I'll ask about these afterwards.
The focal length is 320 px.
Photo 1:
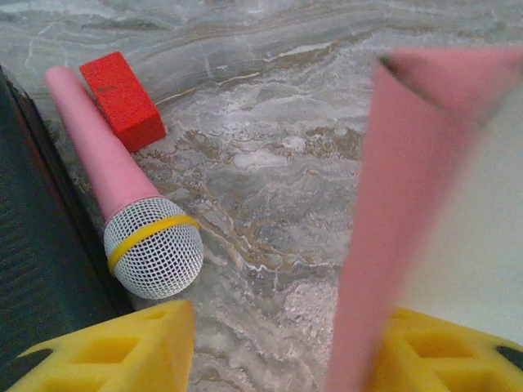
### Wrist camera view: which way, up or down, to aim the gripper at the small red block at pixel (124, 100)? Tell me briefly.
Go up to aim at the small red block at pixel (124, 100).

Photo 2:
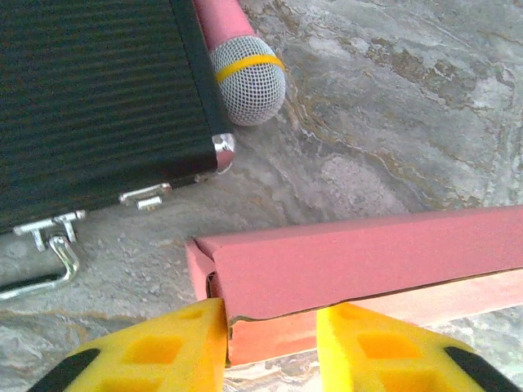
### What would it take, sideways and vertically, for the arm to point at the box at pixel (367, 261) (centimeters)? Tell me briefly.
3.3 centimeters right and 0.6 centimeters up to line up with the box at pixel (367, 261).

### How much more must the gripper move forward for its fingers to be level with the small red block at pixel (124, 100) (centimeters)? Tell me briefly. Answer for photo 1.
14.5 centimeters from the fingertips.

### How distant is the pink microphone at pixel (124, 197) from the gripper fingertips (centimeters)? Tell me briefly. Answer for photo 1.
approx 11.9 centimeters

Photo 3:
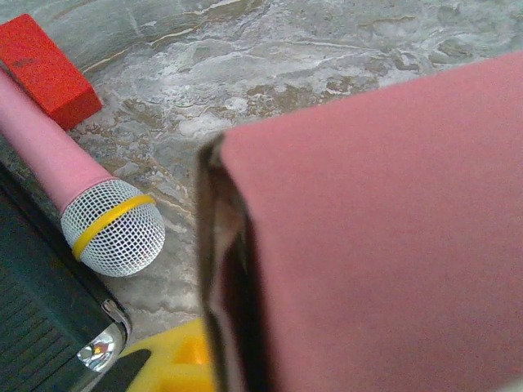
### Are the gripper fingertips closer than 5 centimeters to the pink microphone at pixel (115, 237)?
no

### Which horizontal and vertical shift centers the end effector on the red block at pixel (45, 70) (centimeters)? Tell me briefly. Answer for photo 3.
Approximately 13.4 centimeters left and 5.8 centimeters up.

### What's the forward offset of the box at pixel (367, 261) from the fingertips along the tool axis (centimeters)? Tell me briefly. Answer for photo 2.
About 2.0 centimeters, forward only.

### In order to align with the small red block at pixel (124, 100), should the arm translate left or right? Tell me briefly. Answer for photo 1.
I'd say left.

